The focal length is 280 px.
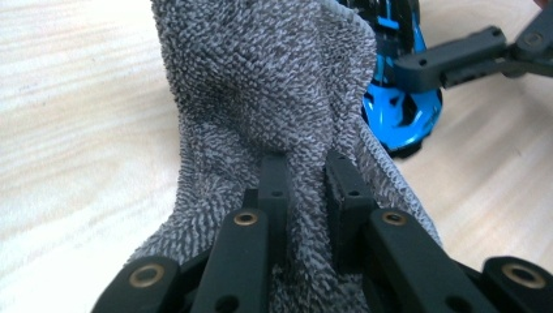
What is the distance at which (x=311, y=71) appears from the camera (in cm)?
8.5

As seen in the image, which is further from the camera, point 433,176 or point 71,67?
point 433,176

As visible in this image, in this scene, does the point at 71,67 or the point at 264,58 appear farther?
the point at 71,67

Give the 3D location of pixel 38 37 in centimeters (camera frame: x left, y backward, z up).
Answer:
(11.2, -13.3, 5.6)

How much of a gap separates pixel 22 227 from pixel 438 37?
0.26 metres

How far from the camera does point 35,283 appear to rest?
0.09 metres

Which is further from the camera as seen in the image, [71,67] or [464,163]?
[464,163]

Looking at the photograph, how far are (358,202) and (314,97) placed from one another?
35mm

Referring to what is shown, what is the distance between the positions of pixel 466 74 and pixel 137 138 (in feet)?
0.47

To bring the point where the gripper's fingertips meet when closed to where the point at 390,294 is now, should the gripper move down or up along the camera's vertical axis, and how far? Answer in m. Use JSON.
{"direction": "down", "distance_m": 0.021}

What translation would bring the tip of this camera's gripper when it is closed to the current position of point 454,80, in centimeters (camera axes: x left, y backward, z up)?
(-6.8, -0.9, 4.1)

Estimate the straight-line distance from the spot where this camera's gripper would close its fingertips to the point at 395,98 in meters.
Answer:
0.07

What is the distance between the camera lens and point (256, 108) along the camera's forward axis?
0.09 meters

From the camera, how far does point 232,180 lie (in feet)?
0.31

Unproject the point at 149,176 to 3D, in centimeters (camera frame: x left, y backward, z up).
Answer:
(5.3, -11.8, -0.8)

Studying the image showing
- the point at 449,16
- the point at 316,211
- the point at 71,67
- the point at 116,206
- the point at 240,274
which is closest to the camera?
the point at 240,274

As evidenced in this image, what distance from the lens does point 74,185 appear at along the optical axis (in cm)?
11.0

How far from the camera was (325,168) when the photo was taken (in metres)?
0.08

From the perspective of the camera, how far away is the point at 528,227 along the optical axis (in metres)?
0.15

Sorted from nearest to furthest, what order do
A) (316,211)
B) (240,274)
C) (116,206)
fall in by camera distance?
(240,274)
(316,211)
(116,206)

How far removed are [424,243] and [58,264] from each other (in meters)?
0.12

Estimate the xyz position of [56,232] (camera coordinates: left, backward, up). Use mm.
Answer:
(80, -102, -28)

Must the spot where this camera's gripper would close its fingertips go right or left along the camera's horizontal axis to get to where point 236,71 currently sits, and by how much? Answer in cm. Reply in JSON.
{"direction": "left", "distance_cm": 2.1}

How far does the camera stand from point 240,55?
0.265ft

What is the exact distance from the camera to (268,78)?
0.269 ft

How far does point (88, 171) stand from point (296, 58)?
0.09 meters

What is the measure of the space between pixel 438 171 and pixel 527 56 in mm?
67
